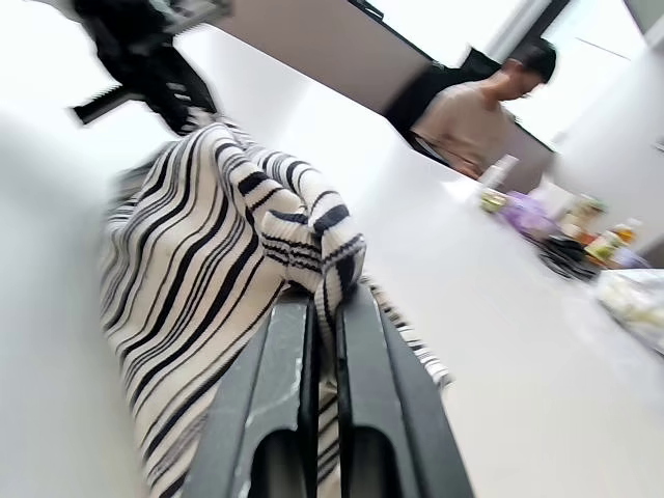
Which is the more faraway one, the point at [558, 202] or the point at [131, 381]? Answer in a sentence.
Of the point at [558, 202] and the point at [131, 381], the one sitting further away is the point at [558, 202].
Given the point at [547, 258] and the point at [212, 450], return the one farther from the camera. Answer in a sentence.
Given the point at [547, 258] and the point at [212, 450], the farther one from the lens is the point at [547, 258].
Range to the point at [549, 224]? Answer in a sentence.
The point at [549, 224] sits 0.802 m from the camera.
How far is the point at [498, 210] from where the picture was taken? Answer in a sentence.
The z-distance from the camera to the point at [498, 210] is 0.802 m.
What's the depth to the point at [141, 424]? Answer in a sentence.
The image puts the point at [141, 424] at a depth of 0.134 m.
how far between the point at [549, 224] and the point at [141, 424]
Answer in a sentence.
The distance from the point at [549, 224] to the point at [141, 424] is 0.940 m.
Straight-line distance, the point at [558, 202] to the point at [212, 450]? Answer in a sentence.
As the crow flies, the point at [558, 202] to the point at [212, 450] is 0.977 m.
